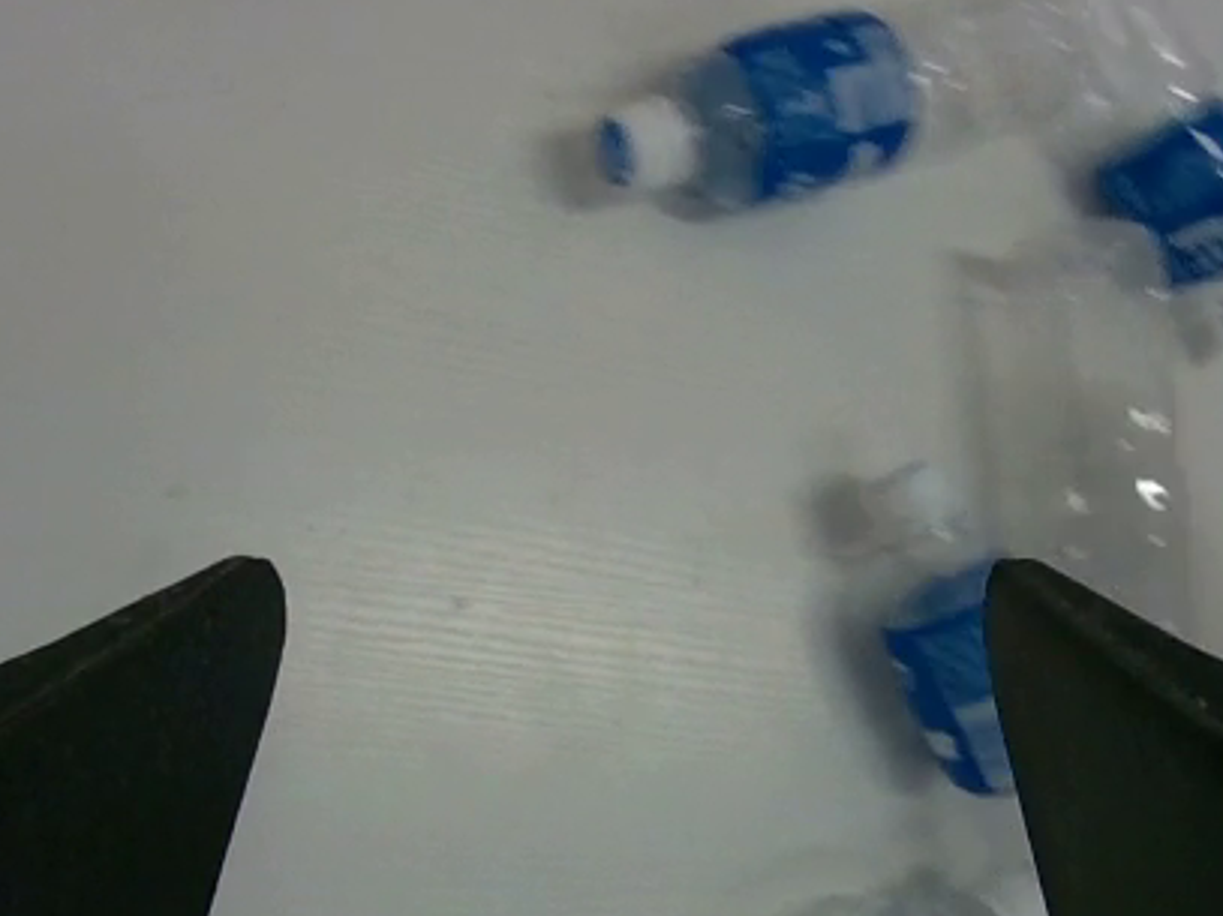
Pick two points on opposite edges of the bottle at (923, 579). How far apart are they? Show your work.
Physical size ≈ 11.0 cm
Edges: (914, 463), (939, 760)
Size in pixels = √((939 - 914)² + (760 - 463)²) = 298 px
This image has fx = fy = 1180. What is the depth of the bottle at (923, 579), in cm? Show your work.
Distance from the camera = focal length × physical size / size in pixels = 1180 × 11.0 / 298 = 43.6 cm
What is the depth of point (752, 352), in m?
0.435
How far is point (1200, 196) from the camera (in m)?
0.507
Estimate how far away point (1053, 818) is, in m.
0.124
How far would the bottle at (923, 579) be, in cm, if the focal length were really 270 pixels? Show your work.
Distance from the camera = focal length × physical size / size in pixels = 270 × 11.0 / 298 = 10.0 cm
